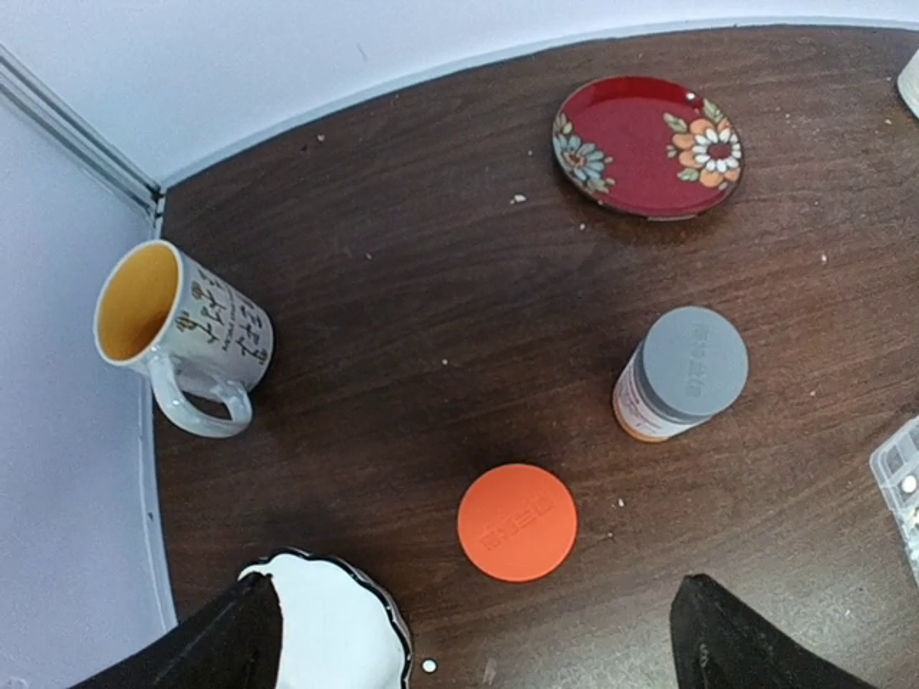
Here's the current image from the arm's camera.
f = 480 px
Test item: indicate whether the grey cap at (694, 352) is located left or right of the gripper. Right, I think.
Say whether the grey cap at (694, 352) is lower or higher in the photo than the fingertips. In the photo, the grey cap at (694, 352) appears higher than the fingertips.
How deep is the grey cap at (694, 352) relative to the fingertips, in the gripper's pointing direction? Estimated 124 mm.
